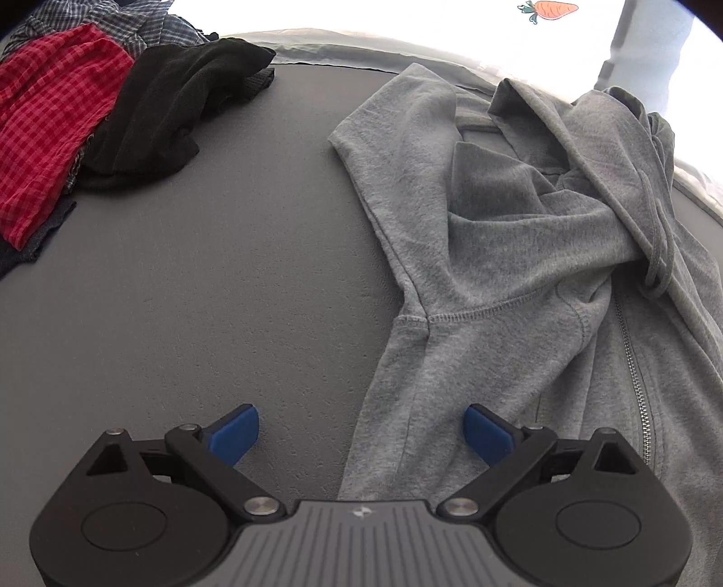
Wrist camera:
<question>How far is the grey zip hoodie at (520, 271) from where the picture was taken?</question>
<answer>Close to 15.9 centimetres.</answer>
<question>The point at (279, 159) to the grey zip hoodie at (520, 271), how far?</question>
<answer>That's roughly 20.2 centimetres.</answer>
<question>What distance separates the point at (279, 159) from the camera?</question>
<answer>About 24.4 centimetres from the camera.</answer>
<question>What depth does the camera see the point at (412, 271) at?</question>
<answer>It's 17.2 centimetres away.</answer>
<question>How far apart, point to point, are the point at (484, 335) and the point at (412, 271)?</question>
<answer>Roughly 5.0 centimetres.</answer>
